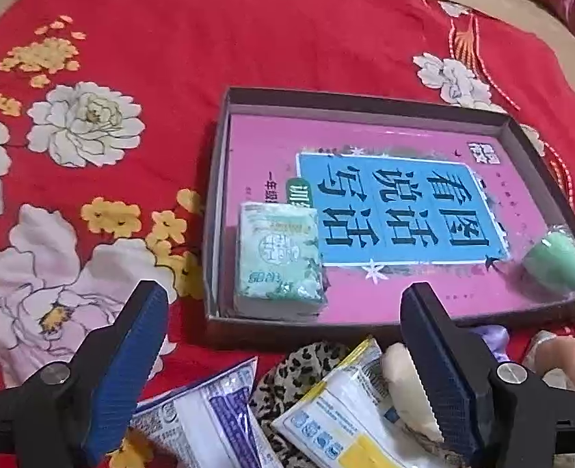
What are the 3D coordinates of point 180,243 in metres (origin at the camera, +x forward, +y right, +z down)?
(0.281, -0.073, 0.007)

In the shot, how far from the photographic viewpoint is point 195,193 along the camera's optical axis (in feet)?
1.01

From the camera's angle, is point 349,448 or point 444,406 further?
point 349,448

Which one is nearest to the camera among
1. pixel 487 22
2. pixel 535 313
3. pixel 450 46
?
pixel 535 313

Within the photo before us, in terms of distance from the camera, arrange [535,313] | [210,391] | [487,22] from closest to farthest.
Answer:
[210,391] → [535,313] → [487,22]

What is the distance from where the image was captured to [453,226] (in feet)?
1.08

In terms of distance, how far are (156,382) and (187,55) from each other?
334mm

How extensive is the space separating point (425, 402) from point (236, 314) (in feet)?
0.38

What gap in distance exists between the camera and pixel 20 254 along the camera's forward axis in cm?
24.9

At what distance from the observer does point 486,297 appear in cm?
28.6

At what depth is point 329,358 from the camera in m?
0.24

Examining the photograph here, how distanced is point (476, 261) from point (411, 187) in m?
0.09

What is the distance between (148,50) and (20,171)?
202 mm

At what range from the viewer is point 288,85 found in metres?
0.41

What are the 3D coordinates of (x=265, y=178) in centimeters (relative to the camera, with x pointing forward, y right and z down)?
(33.4, -1.7, -4.4)

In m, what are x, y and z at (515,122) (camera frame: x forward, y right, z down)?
(0.392, 0.244, -0.112)

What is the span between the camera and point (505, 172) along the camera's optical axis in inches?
14.95

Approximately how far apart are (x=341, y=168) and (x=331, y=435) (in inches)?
8.74

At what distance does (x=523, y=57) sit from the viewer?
0.54 metres

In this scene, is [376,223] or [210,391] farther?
[376,223]

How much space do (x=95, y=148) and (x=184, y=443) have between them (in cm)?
23.8

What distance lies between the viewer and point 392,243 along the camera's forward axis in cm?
30.8

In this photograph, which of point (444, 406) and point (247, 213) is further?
point (247, 213)
